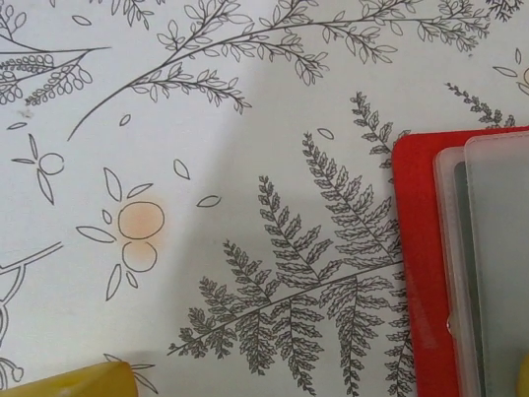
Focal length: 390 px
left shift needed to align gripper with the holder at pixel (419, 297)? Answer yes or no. no
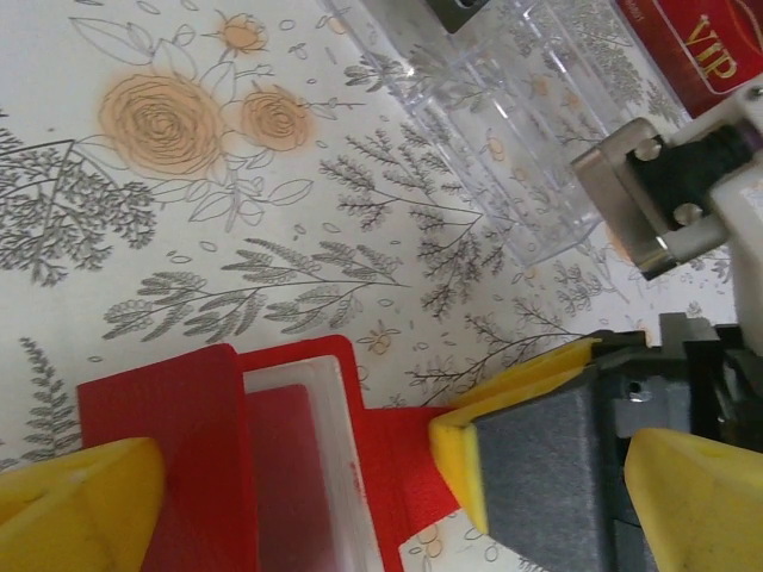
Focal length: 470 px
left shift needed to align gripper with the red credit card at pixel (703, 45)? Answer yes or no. no
